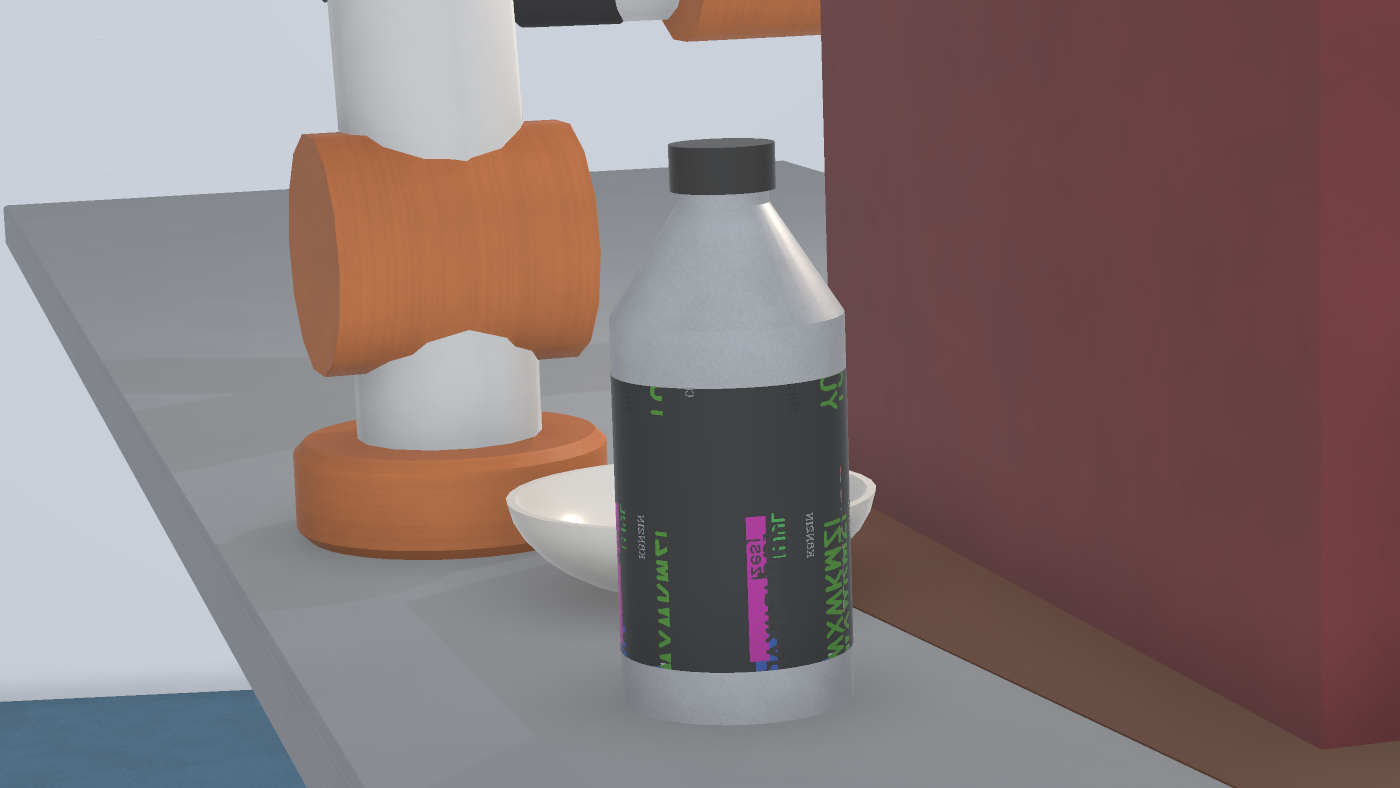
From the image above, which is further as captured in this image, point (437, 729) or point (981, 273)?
point (981, 273)

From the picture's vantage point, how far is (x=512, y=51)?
3.868ft

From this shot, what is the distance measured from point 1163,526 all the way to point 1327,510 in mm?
102

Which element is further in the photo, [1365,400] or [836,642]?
[836,642]

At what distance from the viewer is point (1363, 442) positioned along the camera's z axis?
2.855ft

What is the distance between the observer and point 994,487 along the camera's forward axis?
109.6 centimetres

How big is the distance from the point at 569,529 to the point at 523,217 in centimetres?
14.7

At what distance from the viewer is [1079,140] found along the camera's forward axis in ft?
3.297

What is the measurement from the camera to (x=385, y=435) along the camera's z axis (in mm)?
1175

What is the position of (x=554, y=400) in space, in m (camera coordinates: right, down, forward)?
(-0.065, 0.003, 1.478)

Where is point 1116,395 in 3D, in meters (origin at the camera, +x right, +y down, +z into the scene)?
(0.124, 0.000, 0.993)

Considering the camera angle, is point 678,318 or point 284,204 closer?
point 678,318

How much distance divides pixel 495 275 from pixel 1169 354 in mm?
288

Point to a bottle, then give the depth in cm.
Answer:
(731, 458), 91.3 cm

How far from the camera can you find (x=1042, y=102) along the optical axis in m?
1.031

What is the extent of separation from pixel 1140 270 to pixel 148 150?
3.205m

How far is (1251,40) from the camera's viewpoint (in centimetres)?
88.7

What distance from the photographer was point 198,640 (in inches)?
163.91
